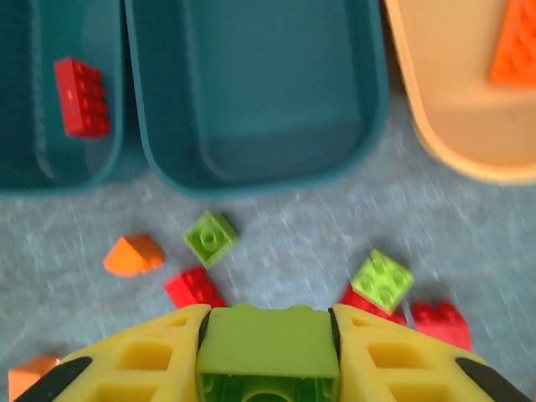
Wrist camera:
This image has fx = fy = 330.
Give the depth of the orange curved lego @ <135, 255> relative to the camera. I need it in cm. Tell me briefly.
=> I'd estimate 27.2 centimeters.
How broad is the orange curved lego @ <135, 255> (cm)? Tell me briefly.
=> Just about 3.4 centimeters.
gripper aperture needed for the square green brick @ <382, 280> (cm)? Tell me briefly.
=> Looks like 3.4 centimeters.
